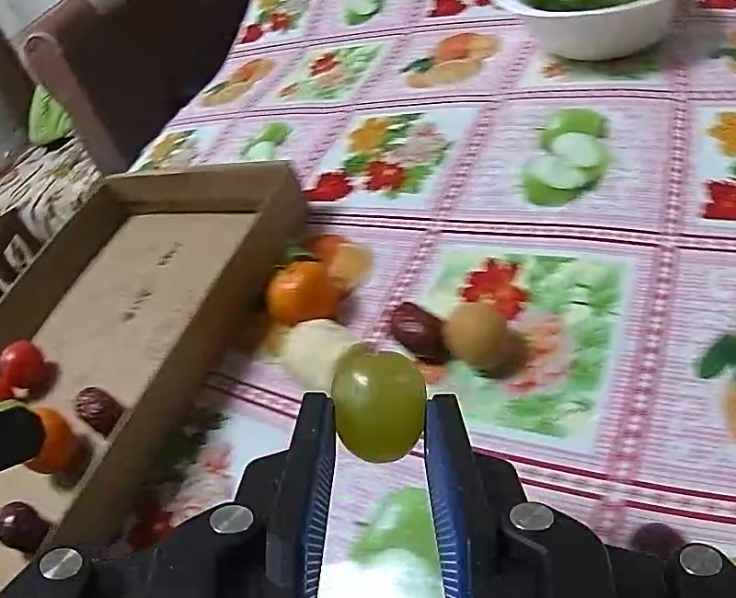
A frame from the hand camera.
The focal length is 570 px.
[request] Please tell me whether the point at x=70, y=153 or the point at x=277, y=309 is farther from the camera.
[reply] point at x=70, y=153
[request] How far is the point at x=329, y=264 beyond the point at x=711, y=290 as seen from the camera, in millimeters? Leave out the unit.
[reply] 106
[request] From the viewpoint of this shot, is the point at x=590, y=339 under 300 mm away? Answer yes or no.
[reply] yes
